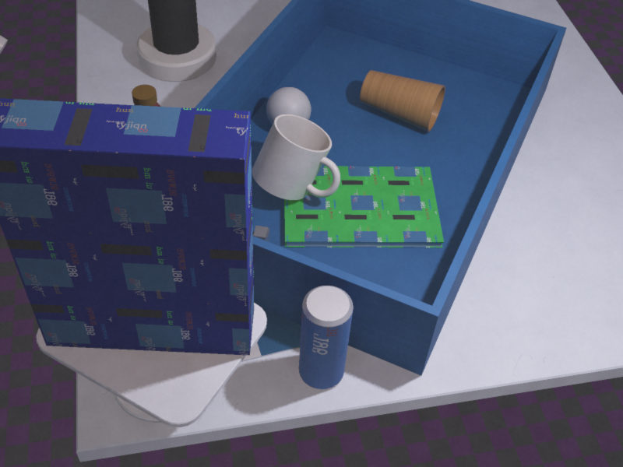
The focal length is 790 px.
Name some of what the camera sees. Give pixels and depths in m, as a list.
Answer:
- cup [403, 98]: 1.168 m
- mug [293, 161]: 1.016 m
- can [325, 336]: 0.821 m
- box [131, 223]: 0.659 m

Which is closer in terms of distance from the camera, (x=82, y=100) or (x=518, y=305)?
(x=518, y=305)

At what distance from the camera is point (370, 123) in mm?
1213

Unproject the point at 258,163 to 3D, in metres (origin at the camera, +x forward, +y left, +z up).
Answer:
(1.052, 0.071, 0.094)

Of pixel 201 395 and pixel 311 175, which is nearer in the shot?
pixel 201 395

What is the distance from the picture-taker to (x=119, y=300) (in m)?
0.741

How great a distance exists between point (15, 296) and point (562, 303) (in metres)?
1.401

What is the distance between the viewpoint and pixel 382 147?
117.8 centimetres

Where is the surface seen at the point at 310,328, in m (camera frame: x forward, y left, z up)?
(0.821, 0.001, -0.098)

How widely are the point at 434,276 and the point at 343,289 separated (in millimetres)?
191

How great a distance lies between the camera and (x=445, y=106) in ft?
4.094

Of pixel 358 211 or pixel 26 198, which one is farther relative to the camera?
pixel 358 211

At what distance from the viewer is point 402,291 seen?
100.1 cm

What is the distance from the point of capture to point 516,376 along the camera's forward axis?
0.929 meters

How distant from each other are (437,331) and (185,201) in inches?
15.23

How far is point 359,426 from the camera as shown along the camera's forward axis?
1741mm

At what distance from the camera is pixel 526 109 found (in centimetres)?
106.7

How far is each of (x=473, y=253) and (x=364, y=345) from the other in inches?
8.20
